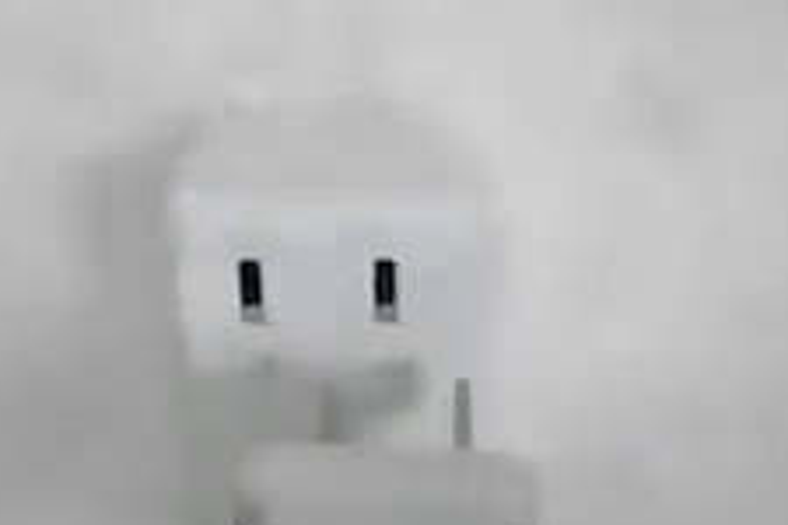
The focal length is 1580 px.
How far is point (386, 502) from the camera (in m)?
0.126
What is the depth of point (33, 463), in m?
0.181
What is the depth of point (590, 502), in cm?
18.2
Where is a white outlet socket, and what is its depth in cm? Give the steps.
Pixel: (334, 232)
Edges: (183, 331), (486, 306)
Size in pixels = sqrt((486 - 183)**2 + (331 - 306)**2) = 304 px
Physical size ~ 3.3 cm
Depth = focal length * physical size / size in pixels = 1580 * 3.3 / 304 = 17.2 cm
